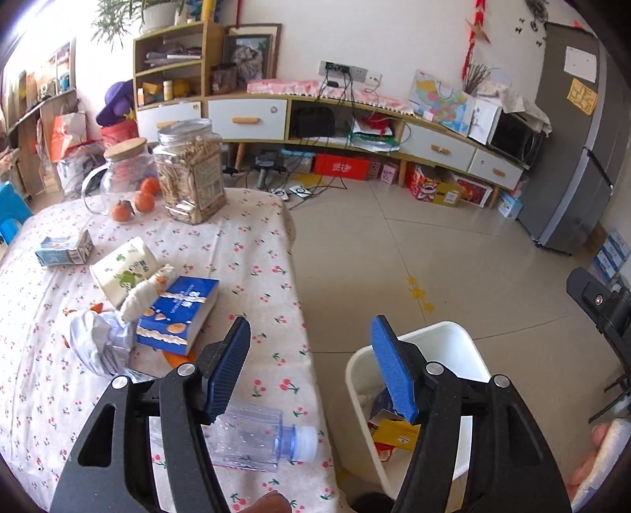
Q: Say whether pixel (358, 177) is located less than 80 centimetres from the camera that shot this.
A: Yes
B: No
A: B
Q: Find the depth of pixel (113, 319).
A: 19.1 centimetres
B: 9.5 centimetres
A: A
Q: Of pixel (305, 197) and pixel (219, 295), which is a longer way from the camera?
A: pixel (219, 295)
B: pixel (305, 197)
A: B
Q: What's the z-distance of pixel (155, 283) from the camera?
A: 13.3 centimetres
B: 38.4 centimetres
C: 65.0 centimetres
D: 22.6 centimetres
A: D
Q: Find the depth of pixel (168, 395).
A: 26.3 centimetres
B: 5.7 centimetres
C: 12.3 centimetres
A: B
